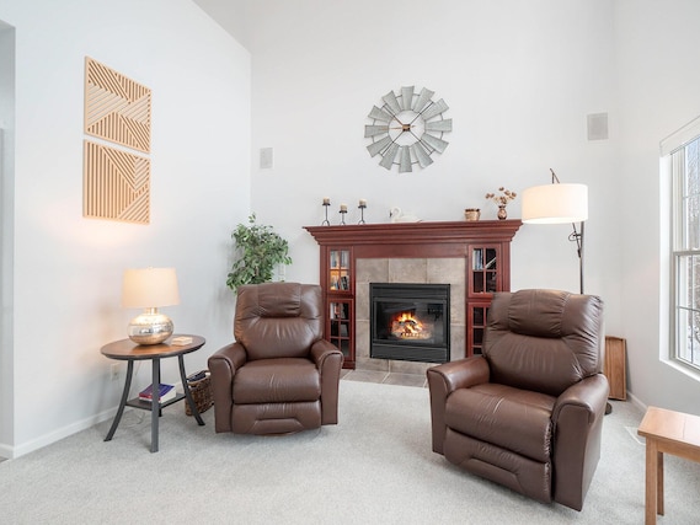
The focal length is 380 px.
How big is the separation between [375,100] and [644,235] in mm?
3098

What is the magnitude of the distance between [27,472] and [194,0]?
4393 mm

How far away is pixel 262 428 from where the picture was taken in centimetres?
259

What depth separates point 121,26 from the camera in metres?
3.23

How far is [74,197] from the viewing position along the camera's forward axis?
2859 millimetres

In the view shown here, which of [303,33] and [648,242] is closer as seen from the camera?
[648,242]

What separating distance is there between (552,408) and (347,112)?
389 centimetres

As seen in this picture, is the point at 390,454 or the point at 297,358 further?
the point at 297,358

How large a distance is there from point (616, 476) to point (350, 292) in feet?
9.61

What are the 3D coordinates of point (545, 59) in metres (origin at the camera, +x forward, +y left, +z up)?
(3.87, -2.04, 2.11)

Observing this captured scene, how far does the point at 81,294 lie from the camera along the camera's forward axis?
291 cm

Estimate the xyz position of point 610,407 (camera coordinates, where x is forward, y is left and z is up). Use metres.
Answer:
(3.08, -2.18, -1.21)

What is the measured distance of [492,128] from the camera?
4.05 metres

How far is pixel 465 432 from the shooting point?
2103mm

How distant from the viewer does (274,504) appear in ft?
6.48

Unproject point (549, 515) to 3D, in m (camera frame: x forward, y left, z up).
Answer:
(1.84, -0.99, -1.25)

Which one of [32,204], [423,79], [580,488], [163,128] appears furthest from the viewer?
[423,79]

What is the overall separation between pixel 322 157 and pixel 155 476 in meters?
3.64

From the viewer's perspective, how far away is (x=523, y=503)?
1930 millimetres

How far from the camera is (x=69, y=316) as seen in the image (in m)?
2.83

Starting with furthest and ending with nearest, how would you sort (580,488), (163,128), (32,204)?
(163,128)
(32,204)
(580,488)

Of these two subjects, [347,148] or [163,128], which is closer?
[163,128]

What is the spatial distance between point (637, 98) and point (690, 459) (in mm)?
3026
